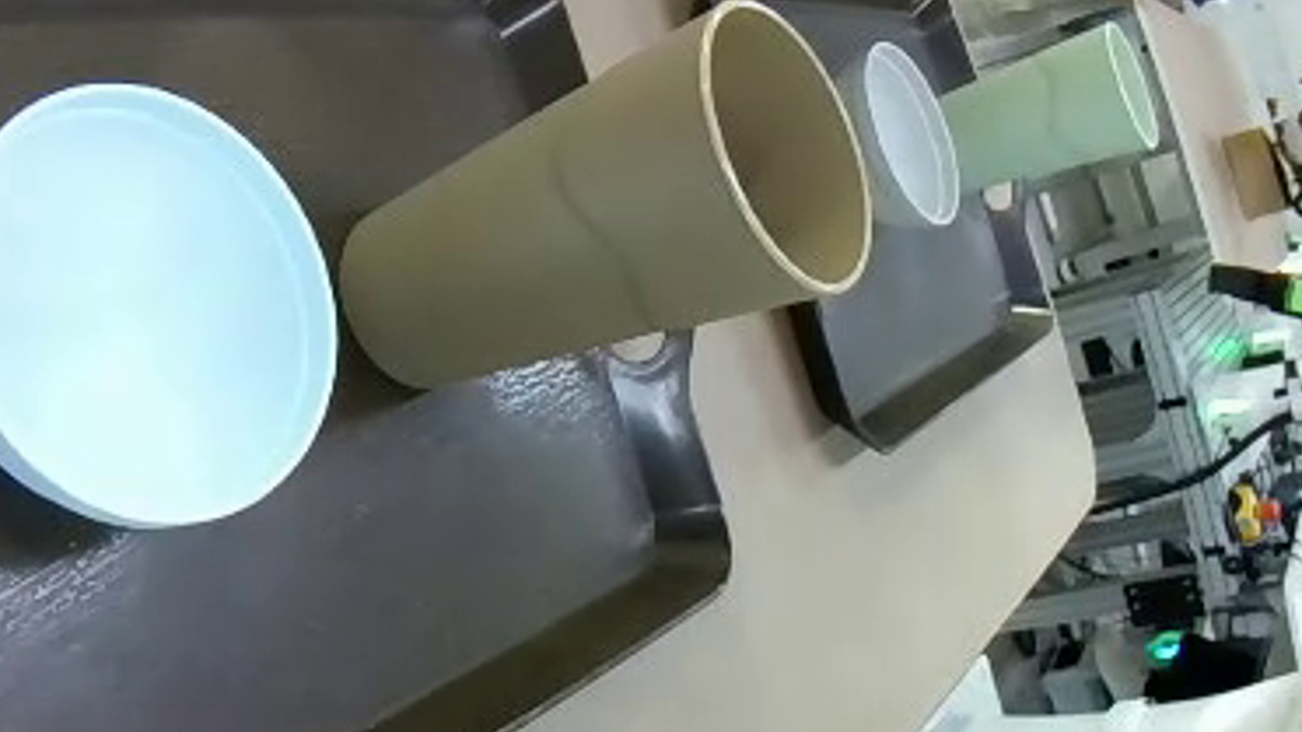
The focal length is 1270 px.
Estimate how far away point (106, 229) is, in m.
0.306
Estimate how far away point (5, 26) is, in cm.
32.7
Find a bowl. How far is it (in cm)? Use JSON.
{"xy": [131, 274], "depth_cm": 31.0}
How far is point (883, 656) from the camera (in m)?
0.685
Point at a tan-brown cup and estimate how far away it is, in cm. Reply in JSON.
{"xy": [691, 194], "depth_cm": 31.8}
